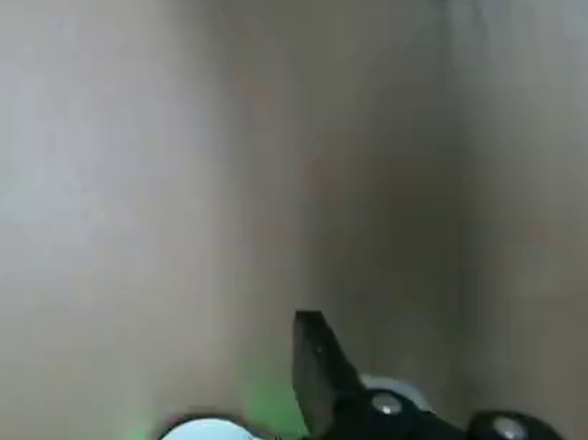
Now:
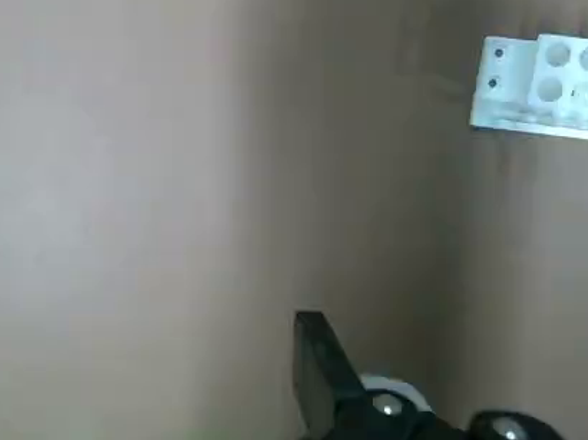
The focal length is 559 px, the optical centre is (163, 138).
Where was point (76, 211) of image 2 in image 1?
[67, 180]
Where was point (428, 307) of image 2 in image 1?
[435, 184]
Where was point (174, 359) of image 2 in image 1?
[202, 298]
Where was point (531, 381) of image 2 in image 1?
[549, 229]
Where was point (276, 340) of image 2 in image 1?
[296, 254]
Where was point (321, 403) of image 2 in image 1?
on the gripper
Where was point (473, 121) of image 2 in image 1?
out of view
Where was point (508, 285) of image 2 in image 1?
[508, 143]
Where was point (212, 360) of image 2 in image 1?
[240, 289]
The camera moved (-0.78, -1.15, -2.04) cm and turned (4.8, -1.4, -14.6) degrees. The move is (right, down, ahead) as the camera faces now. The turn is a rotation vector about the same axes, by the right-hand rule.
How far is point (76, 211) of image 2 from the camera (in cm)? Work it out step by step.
In image 1: (67, 180)
Lens distortion: small
Corrected for the turn = (67, 180) rotated by (-4.8, 1.4, 14.6) degrees = (67, 203)
Disparity in x = 67 − 76 = -9 px, too small to triangulate
Depth ≈ 64.4 cm
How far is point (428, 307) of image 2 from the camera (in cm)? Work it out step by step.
In image 1: (435, 184)
Lens distortion: small
Corrected for the turn = (435, 184) rotated by (-4.8, 1.4, 14.6) degrees = (429, 303)
Disparity in y = 303 − 307 = -4 px, too small to triangulate
Depth ≈ 65.8 cm
